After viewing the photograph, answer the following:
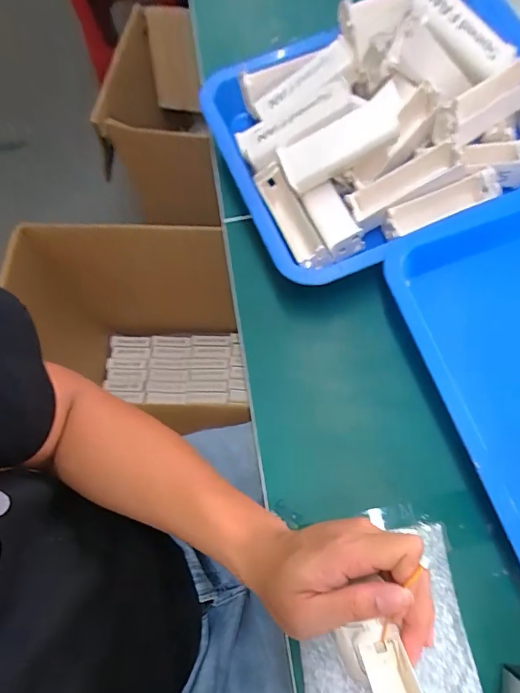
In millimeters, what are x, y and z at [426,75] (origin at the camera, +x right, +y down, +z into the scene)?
(150, -218, 403)

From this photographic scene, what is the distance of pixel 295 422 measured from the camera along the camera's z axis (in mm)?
371

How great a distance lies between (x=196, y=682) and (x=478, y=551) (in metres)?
0.31

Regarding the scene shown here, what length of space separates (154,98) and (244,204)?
97.3cm

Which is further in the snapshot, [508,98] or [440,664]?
[508,98]

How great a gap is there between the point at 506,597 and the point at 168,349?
102.4 centimetres

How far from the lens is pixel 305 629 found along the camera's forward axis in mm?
210

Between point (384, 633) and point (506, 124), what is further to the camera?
point (506, 124)

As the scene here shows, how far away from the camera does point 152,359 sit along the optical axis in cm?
116.7

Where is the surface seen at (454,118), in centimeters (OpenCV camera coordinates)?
(16.9, -18.0, 38.2)

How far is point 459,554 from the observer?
269mm

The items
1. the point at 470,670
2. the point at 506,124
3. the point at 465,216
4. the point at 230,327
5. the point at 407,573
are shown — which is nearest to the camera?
the point at 407,573

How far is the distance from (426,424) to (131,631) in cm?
35.4

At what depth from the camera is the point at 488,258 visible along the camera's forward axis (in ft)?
1.25

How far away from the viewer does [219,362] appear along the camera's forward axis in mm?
1120

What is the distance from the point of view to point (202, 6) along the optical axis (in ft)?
2.97

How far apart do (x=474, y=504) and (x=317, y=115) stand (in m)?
0.36

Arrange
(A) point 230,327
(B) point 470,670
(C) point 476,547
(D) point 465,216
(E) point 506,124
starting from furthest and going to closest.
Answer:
(A) point 230,327 → (E) point 506,124 → (D) point 465,216 → (C) point 476,547 → (B) point 470,670

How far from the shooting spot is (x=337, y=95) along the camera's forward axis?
0.42 m

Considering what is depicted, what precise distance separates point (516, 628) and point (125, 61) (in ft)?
4.77

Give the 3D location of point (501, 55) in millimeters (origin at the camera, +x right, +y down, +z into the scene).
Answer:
(215, -240, 401)

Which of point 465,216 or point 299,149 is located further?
point 299,149

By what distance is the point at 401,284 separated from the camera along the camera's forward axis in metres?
0.38
